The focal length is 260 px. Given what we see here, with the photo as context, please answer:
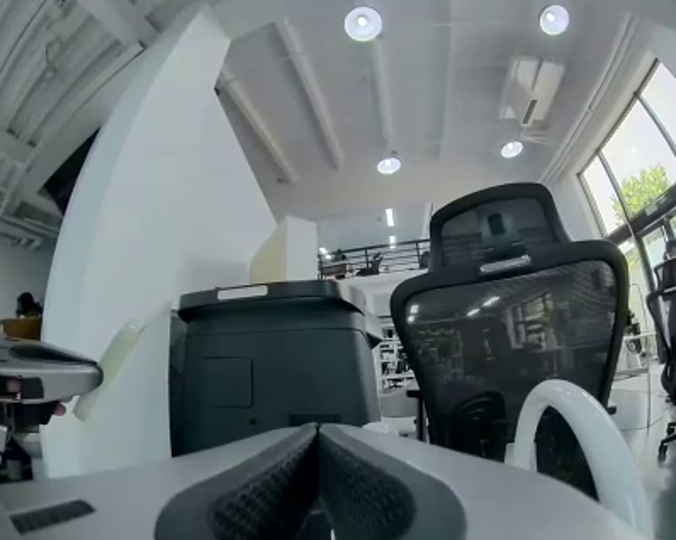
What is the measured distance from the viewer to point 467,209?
53.0 centimetres

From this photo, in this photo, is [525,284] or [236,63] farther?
[236,63]

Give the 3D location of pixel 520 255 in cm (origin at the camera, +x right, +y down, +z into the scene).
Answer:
(34.2, -3.3, 43.3)

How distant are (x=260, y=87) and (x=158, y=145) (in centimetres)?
518.7

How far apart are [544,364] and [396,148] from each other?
622.9cm

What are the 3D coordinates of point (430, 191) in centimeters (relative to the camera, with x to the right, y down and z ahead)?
(238.0, -204.7, 639.9)

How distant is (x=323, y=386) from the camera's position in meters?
0.54

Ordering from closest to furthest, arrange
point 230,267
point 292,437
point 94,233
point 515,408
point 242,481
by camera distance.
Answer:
point 242,481 → point 292,437 → point 94,233 → point 515,408 → point 230,267

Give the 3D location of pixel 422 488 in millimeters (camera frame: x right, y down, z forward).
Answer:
(24, 57, 53)

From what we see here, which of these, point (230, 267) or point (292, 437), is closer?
point (292, 437)

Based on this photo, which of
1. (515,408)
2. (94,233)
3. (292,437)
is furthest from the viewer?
(515,408)

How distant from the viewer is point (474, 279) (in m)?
0.49

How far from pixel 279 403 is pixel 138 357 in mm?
346

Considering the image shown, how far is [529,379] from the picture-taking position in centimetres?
45.9

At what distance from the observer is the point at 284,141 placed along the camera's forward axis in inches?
219.85

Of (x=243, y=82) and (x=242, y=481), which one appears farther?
(x=243, y=82)

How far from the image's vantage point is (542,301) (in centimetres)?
44.3

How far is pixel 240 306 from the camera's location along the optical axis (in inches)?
23.19

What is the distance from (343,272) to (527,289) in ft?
19.82

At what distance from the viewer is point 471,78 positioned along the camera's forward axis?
4.21 metres

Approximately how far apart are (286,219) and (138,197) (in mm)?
1427

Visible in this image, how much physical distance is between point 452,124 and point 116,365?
21.451ft

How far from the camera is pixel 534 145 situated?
514.8cm
